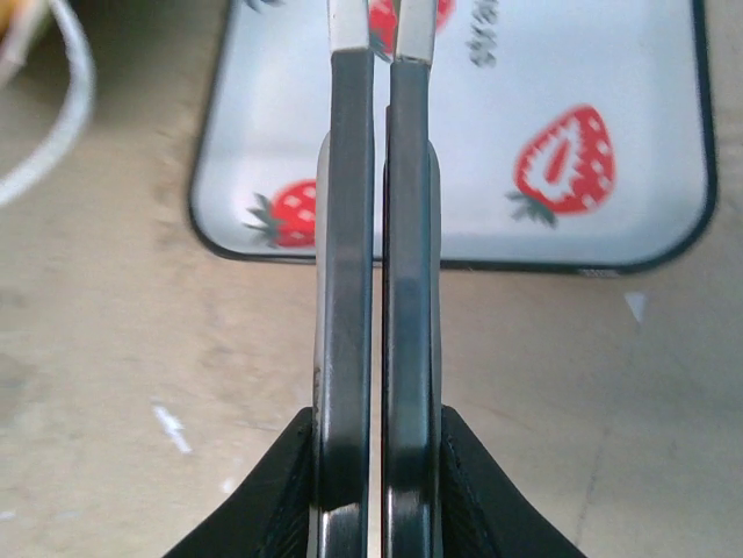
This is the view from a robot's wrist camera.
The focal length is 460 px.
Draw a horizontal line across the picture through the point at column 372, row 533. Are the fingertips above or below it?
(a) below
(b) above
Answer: b
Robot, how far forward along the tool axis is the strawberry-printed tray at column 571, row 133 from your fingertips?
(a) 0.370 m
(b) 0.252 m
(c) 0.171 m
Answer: c
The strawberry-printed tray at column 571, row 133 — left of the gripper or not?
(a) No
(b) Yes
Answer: a
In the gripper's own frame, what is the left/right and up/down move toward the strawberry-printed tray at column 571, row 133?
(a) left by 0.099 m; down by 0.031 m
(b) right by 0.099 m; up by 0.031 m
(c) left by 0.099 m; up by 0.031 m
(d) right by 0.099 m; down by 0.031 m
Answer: b
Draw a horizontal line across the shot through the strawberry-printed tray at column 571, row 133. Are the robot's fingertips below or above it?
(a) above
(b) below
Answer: b
